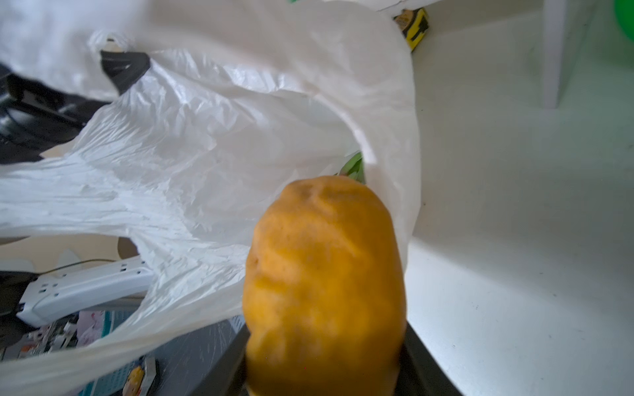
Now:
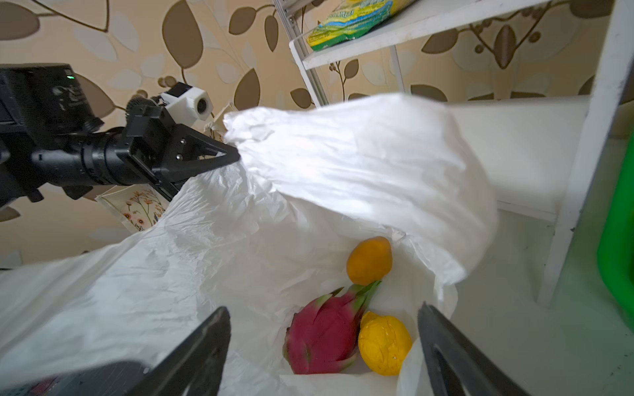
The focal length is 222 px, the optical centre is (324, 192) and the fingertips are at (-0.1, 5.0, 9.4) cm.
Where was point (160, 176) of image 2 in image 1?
[76, 117]
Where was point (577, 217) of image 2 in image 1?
out of view
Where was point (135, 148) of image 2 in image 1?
[19, 90]
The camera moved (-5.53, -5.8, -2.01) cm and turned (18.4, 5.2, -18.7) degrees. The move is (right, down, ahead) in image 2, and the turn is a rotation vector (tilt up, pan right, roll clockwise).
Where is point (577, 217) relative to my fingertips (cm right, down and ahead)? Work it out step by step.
In image 1: out of view, so can't triangulate
Estimated depth ≈ 18.4 cm
Right of the camera = (x − centre x) × depth / focal length = (577 − 324) × 18.4 / 222 = 21.0 cm
Down from the camera = (y − centre y) × depth / focal length = (217 − 192) × 18.4 / 222 = 2.1 cm
Offset = (right, down, depth) − fingertips = (21.0, 2.1, 18.4) − (-0.1, 5.0, 9.4) = (21.1, -2.9, 9.0) cm
Is that point where the fingertips would close? no
